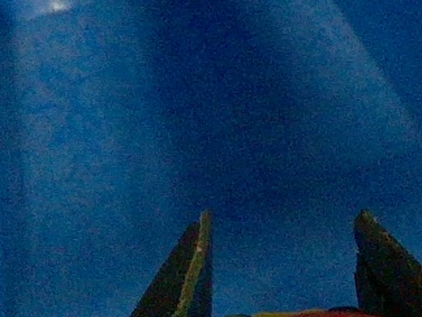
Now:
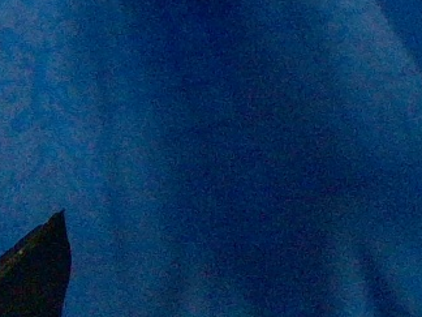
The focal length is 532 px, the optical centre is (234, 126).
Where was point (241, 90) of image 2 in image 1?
[240, 107]
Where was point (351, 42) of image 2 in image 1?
[332, 65]
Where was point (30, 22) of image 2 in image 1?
[66, 58]
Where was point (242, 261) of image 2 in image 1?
[241, 241]
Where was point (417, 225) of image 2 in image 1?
[386, 209]
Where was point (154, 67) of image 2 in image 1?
[168, 90]
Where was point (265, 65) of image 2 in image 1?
[260, 86]
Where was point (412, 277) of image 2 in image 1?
hidden
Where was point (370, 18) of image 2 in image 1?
[349, 45]
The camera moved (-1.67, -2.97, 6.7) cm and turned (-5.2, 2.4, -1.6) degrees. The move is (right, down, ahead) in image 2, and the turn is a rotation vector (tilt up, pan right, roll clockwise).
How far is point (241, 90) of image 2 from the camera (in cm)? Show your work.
In image 1: (240, 107)
Lens distortion: small
Without the rotation = (240, 107) rotated by (5.2, -2.4, 1.6) degrees = (219, 58)
Shift in y = 58 - 90 = -32 px
Pixels from centre = 58 - 126 = -68 px
Depth = (focal length × move down - pixels from centre × move ahead) / shift = (532 × (-2.97) - (-68) × 6.7) / (-32) = (-1580.04 - (-455.6)) / (-32) = -1124.44 / (-32) = 35.1 cm
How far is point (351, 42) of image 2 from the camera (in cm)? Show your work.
In image 1: (332, 65)
Lens distortion: small
Without the rotation = (332, 65) rotated by (5.2, -2.4, 1.6) degrees = (313, 19)
Shift in x = 313 - 351 = -38 px
Pixels from centre = 313 - 234 = 79 px
Depth = (focal length × move right - pixels from centre × move ahead) / shift = (532 × (-1.67) - 79 × 6.7) / (-38) = (-888.44 - 529.3) / (-38) = -1417.74 / (-38) = 37.3 cm
